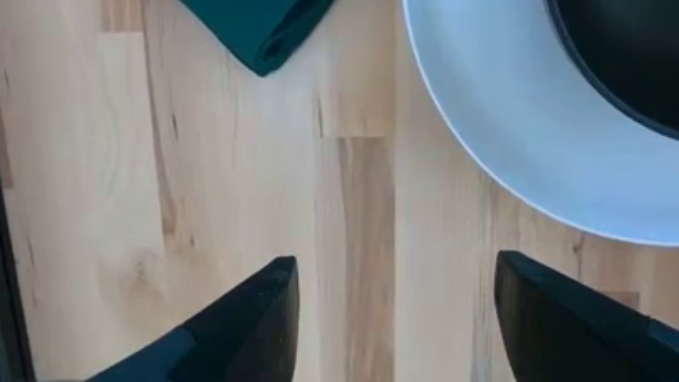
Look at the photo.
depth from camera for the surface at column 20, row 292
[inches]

12.7 inches

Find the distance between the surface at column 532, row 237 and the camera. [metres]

0.286 metres

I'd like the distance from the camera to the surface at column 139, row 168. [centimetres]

29.8 centimetres

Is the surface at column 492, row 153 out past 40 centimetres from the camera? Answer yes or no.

no

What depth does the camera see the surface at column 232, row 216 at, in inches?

11.8 inches

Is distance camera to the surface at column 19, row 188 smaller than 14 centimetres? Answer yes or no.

no

